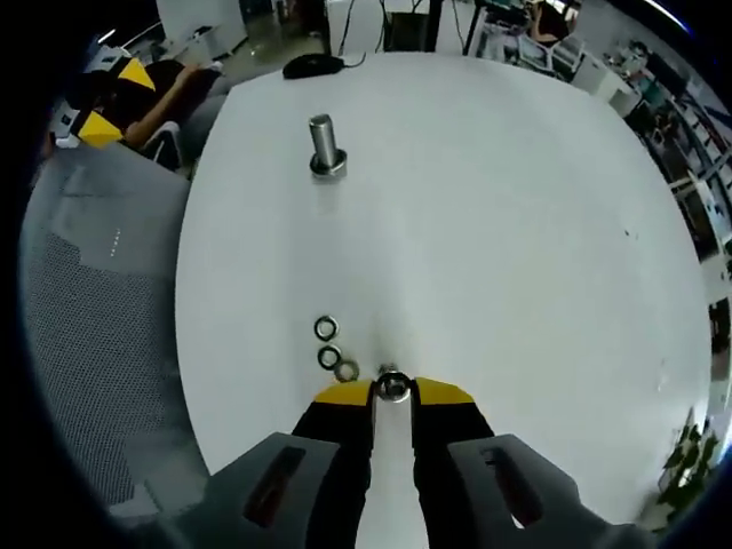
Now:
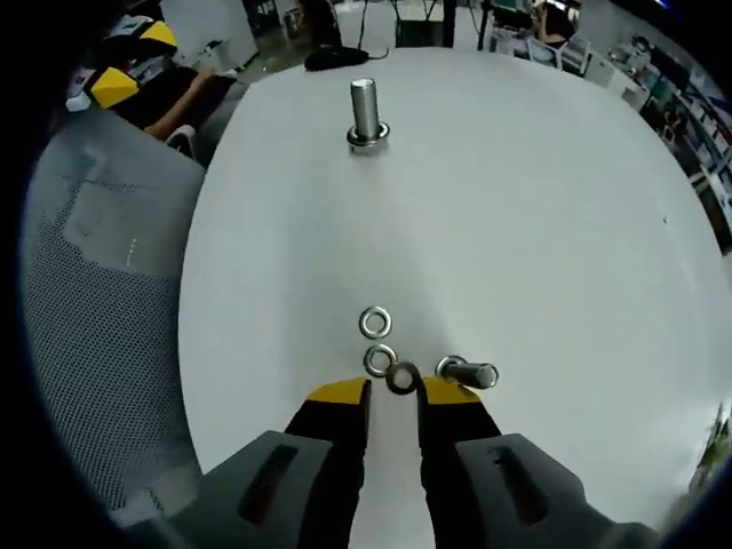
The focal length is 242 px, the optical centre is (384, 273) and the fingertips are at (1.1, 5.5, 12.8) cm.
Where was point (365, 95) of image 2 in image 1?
[323, 133]
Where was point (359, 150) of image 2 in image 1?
[321, 177]
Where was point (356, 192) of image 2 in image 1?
[316, 218]
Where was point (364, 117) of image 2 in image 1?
[323, 149]
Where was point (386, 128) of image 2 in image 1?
[345, 156]
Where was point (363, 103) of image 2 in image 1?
[321, 139]
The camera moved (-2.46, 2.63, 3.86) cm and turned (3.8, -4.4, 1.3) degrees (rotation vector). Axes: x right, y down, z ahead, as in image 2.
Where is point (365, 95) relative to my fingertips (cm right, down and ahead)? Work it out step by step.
In image 1: (323, 133)
Lens distortion: too large to triangulate
Depth by eye ≈ 13.9 cm
Right of the camera ≈ -1.4 cm
Down from the camera ≈ -12.8 cm
Offset = (right, down, depth) − fingertips = (-1.4, -12.8, 13.9) − (1.1, 5.5, 12.8) = (-2.5, -18.3, 1.1) cm
Would the fingertips close on that exact spot? no
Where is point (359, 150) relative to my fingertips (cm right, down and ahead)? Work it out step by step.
In image 1: (321, 177)
Lens distortion: small
Without the rotation = (321, 177) rotated by (-3.8, 4.4, -1.3) degrees = (340, 198)
Parallax in y = 198 − 150 = 48 px
Pixels from centre = 198 − 273 = -75 px
Depth = (focal length × move down − pixels from centre × move ahead) ÷ parallax = (242 × 2.63 − (-75) × 3.86) ÷ 48 = (636.46 − (-289.5)) ÷ 48 = 925.96 ÷ 48 = 19.3 cm
Right of the camera ≈ -2.2 cm
Down from the camera ≈ -10.8 cm
Offset = (right, down, depth) − fingertips = (-2.2, -10.8, 19.3) − (1.1, 5.5, 12.8) = (-3.3, -16.3, 6.5) cm
Would the fingertips close on that exact spot? no
